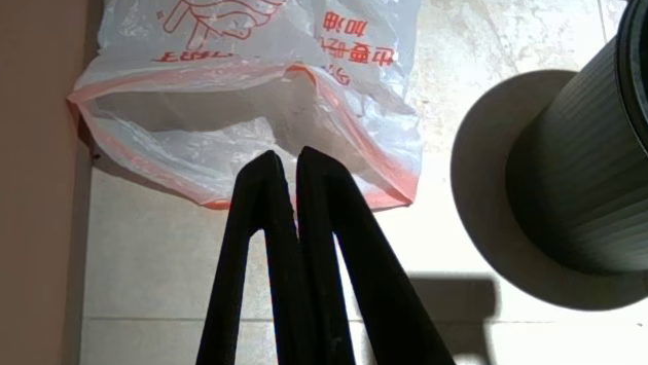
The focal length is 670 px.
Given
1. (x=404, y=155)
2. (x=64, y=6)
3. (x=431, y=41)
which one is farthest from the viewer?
(x=431, y=41)

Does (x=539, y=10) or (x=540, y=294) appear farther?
(x=539, y=10)

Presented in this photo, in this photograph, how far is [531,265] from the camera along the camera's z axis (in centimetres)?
78.6

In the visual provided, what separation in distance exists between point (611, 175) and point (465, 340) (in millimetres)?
250

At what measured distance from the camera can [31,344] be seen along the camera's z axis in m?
0.516

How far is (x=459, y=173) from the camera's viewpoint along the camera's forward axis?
2.679 feet

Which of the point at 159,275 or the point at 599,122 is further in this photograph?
the point at 159,275

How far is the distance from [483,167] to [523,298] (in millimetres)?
158

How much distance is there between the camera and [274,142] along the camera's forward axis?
2.516 feet

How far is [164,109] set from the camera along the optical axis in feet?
2.274

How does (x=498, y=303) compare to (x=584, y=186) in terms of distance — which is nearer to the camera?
(x=584, y=186)

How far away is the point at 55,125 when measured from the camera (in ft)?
1.916

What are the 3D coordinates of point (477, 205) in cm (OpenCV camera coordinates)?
(17.2, 2.6, 80.3)

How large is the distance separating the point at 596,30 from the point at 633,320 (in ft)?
1.236

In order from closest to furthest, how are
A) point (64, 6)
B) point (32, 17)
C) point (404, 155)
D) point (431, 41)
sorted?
point (32, 17)
point (64, 6)
point (404, 155)
point (431, 41)

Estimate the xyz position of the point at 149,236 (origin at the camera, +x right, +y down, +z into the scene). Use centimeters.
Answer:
(-19.3, 5.9, 72.4)

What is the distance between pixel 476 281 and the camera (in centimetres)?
76.9

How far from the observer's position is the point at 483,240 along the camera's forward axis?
0.788 metres

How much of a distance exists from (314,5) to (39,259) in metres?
0.423

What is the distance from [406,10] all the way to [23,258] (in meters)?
0.494

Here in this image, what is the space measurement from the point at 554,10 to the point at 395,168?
36.3 cm

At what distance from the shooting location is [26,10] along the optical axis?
502 millimetres

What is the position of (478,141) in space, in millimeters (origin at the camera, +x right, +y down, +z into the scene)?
(180, -49, 837)
